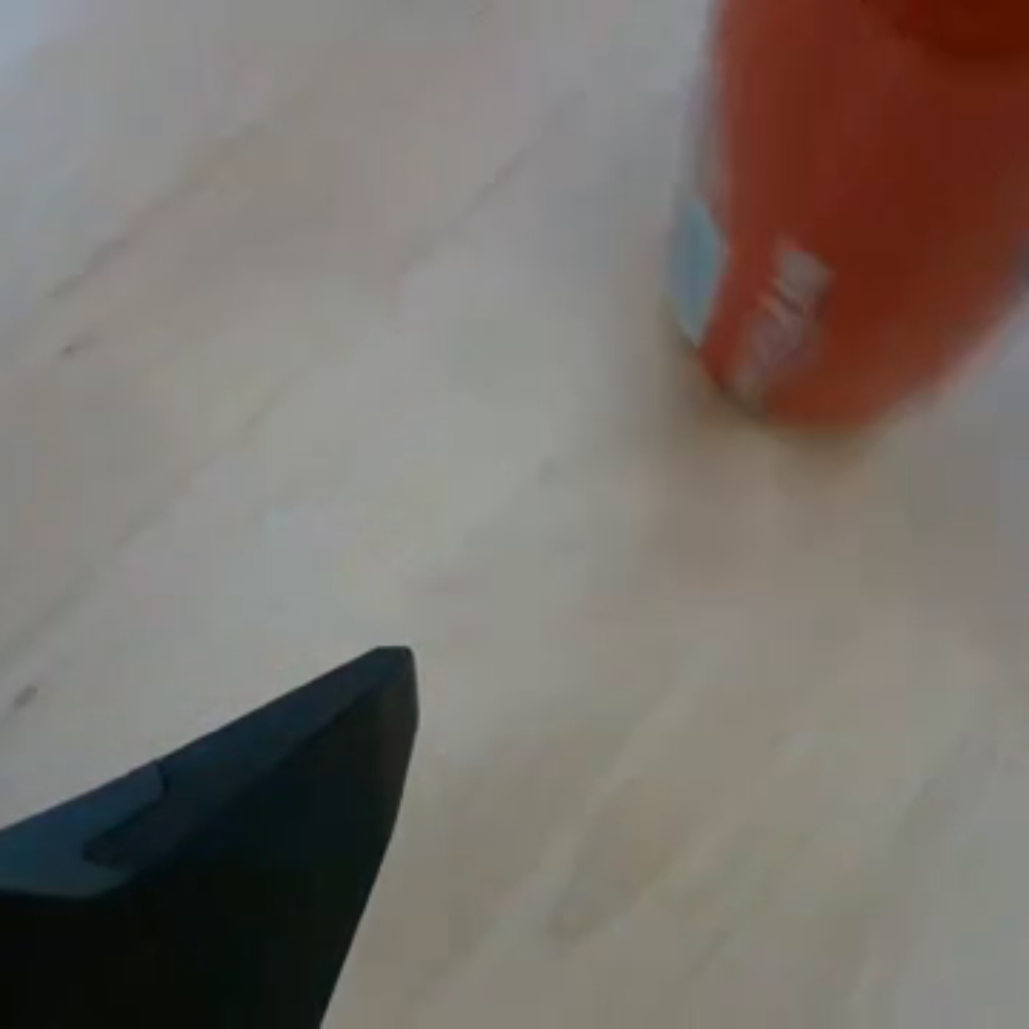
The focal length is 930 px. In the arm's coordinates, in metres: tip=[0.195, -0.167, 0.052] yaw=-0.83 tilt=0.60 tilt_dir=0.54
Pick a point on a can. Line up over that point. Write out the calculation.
Can: pixel (918, 201)
Where the gripper would land: (649, 709)
Error right in the picture: about 0.021 m
Error up in the picture: about 0.055 m
Picture right, in the arm's axes = (cos(yaw), sin(yaw)) = (cos(-0.83), sin(-0.83)) = (0.675, -0.738)
Picture up, in the arm's axes = (-sin(yaw), cos(yaw)) = (0.738, 0.675)
Move = error right * picture right + error up * picture up = 0.021 * (0.675, -0.738) + 0.055 * (0.738, 0.675) = (0.055, 0.022) m
Target = tip + move = (0.195, -0.167) + (0.055, 0.022) = (0.250, -0.145) m
Distance to move = sqrt(0.055^2 + 0.022^2) = 0.059 m
Lined up to begin with (within 0.02 m)? 0.059 >= 0.02, so no
